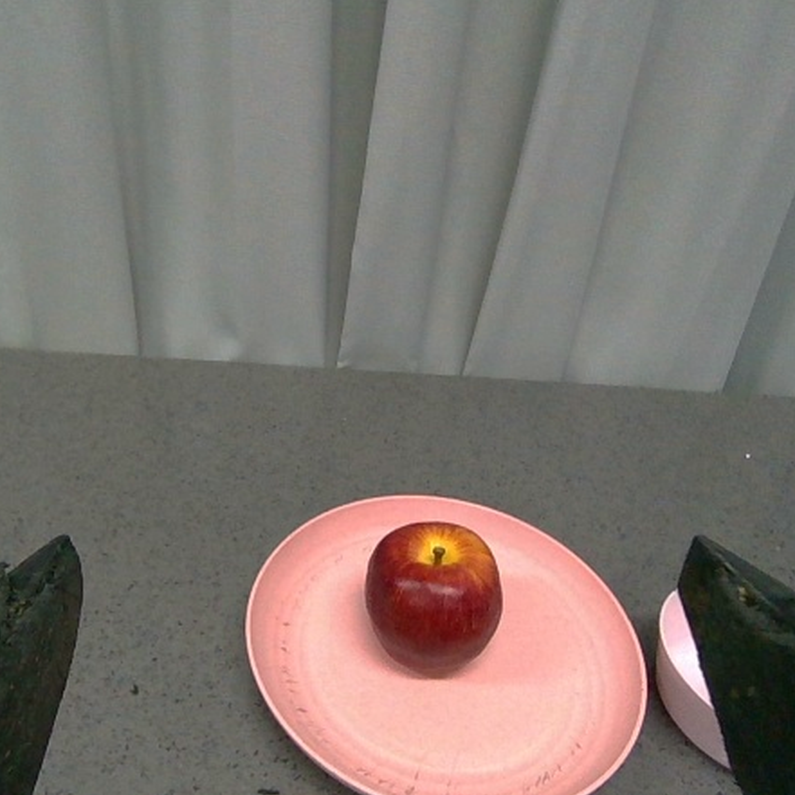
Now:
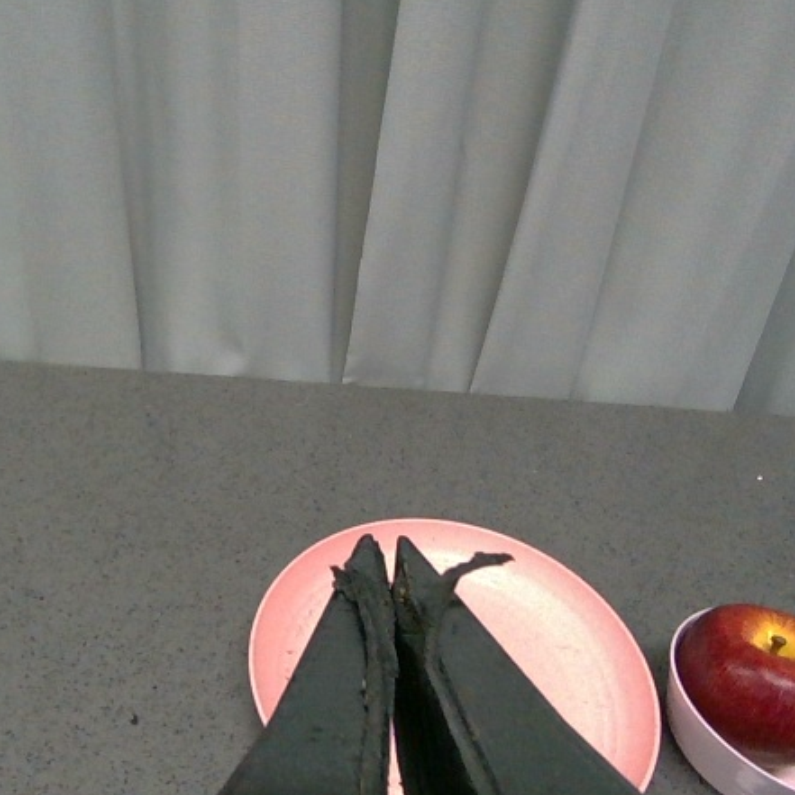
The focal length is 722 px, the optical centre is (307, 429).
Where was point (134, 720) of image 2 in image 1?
[134, 690]
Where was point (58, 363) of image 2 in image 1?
[56, 350]
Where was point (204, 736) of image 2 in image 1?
[203, 704]
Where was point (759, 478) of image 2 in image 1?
[747, 456]
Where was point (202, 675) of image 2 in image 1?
[201, 647]
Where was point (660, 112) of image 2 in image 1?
[647, 96]
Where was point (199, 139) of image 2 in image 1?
[192, 126]
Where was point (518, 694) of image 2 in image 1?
on the gripper
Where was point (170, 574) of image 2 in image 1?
[168, 551]
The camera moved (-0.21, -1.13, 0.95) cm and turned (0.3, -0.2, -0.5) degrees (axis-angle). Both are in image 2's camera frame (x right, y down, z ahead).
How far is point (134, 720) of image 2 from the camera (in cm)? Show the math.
Same point in image 1: (134, 690)
Lens distortion: small
Corrected for the turn = (134, 690) rotated by (-0.3, 0.2, 0.5) degrees = (134, 693)
Shift in y = 693 − 720 = -27 px
Pixels from centre = 693 − 429 = 264 px
Depth = (focal length × move down − pixels from centre × move ahead) ÷ shift = (722 × (-1.13) − 264 × 0.95) ÷ (-27) = (-815.86 − 250.8) ÷ (-27) = -1066.66 ÷ (-27) = 39.5 cm
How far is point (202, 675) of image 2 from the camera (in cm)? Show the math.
Same point in image 1: (201, 647)
Lens distortion: small
Corrected for the turn = (201, 647) rotated by (-0.3, 0.2, 0.5) degrees = (201, 650)
Shift in y = 650 − 675 = -25 px
Pixels from centre = 650 − 429 = 221 px
Depth = (focal length × move down − pixels from centre × move ahead) ÷ shift = (722 × (-1.13) − 221 × 0.95) ÷ (-25) = (-815.86 − 209.95) ÷ (-25) = -1025.81 ÷ (-25) = 41.0 cm
